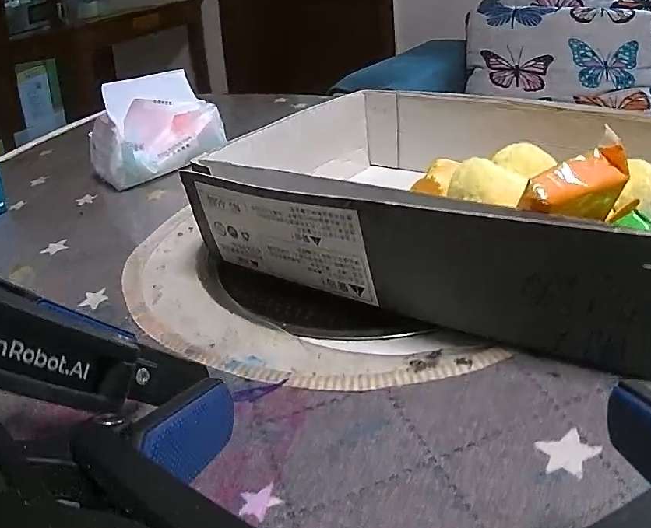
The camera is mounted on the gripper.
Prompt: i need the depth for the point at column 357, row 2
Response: 90.5 inches

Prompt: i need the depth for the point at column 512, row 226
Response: 8.7 inches

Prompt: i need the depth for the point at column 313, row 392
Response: 9.8 inches

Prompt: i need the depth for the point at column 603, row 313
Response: 8.5 inches

